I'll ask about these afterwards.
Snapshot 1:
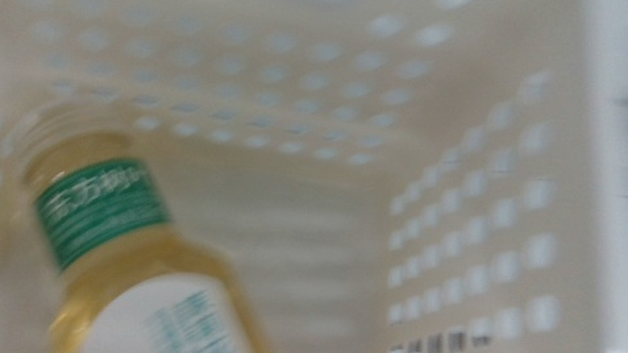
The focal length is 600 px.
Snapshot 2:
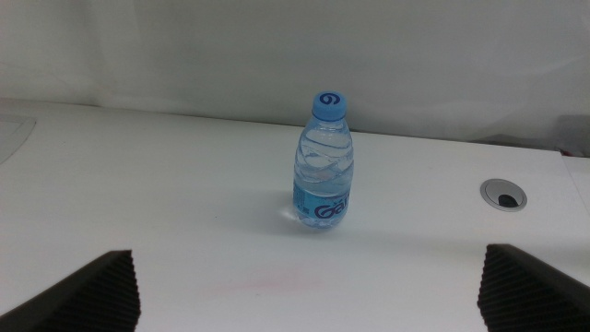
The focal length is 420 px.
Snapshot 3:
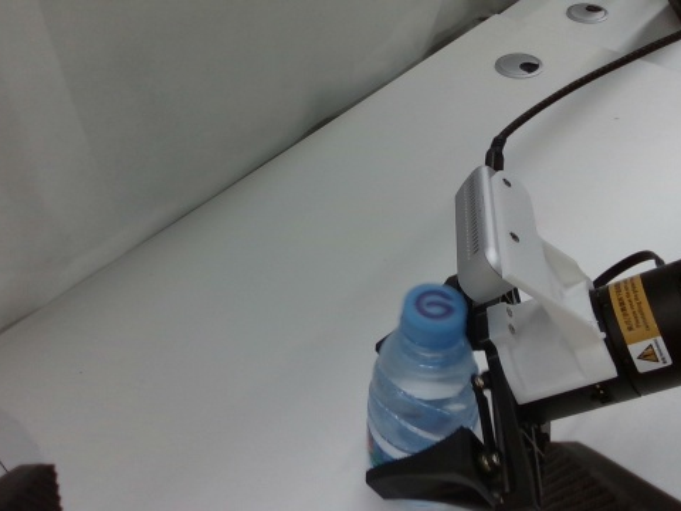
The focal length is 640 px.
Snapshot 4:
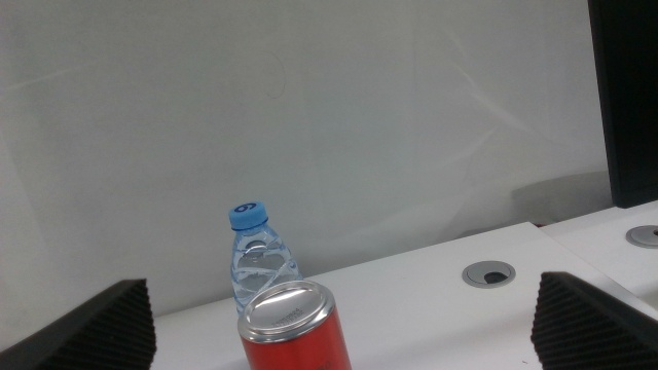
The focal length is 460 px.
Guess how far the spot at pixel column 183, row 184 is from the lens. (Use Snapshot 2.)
I'd say 0.527 m.
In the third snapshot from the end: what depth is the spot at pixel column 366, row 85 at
It's about 0.592 m away.
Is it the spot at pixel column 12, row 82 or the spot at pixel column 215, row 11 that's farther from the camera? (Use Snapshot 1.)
It's the spot at pixel column 12, row 82.
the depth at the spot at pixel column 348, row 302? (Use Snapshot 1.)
0.265 m.
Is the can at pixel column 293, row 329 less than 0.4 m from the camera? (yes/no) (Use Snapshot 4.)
Yes
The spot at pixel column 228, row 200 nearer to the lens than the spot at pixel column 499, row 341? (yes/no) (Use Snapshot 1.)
No
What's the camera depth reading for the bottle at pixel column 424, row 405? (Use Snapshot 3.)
About 0.333 m from the camera.
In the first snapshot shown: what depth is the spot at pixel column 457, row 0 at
It's 0.187 m away.
